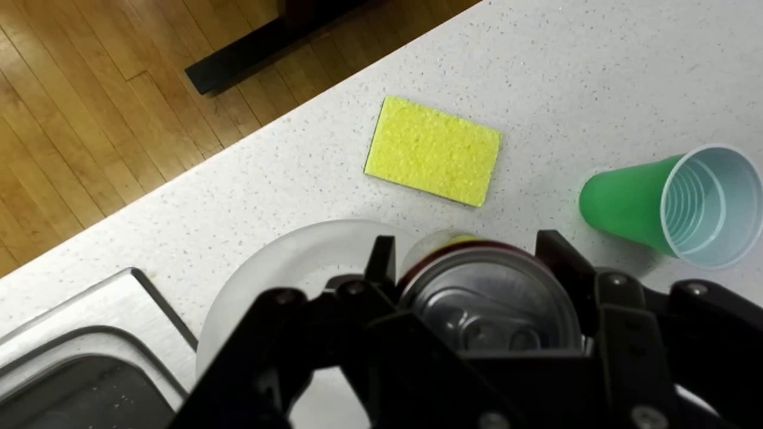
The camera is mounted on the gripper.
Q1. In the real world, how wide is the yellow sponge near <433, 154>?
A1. About 6.9 centimeters across.

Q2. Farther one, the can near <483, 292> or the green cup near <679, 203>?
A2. The green cup sits farther back.

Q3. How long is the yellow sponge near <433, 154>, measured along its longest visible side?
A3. Roughly 11.1 centimeters at its longest.

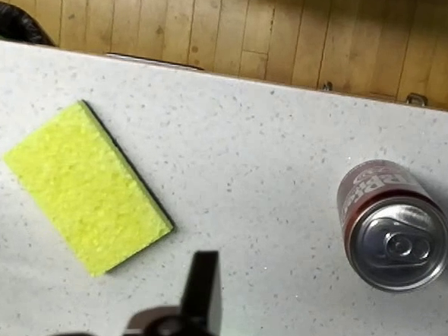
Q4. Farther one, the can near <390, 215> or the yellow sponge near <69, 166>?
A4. The yellow sponge sits farther back.

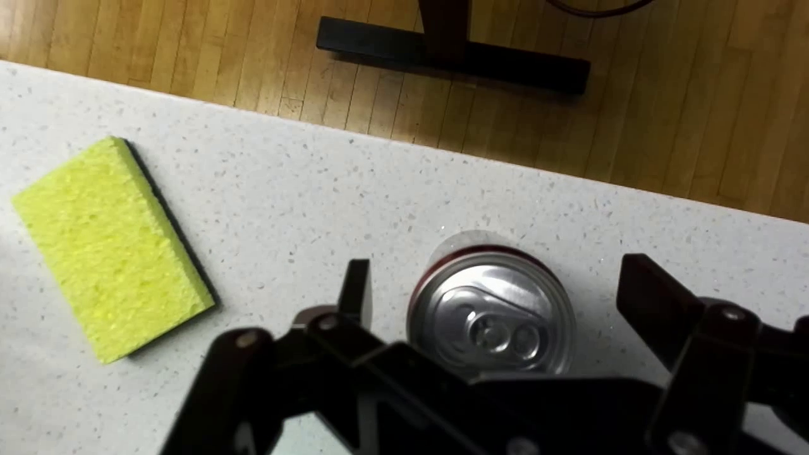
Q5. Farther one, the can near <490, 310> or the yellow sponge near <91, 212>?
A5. The yellow sponge sits farther back.

